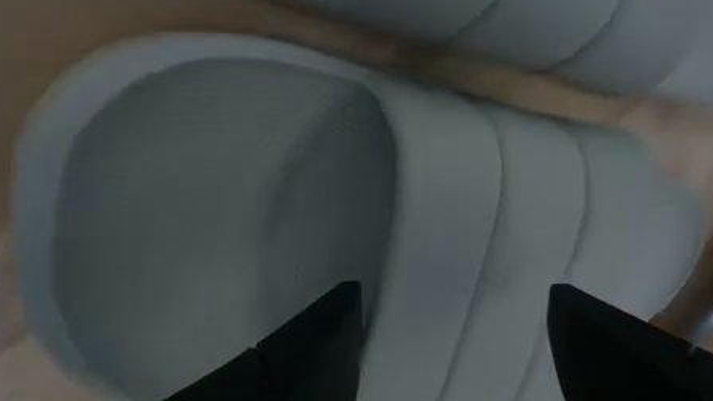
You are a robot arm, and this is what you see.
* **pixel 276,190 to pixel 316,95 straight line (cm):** 2.4
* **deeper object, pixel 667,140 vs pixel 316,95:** pixel 667,140
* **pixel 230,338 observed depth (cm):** 12.3
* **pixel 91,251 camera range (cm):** 10.4
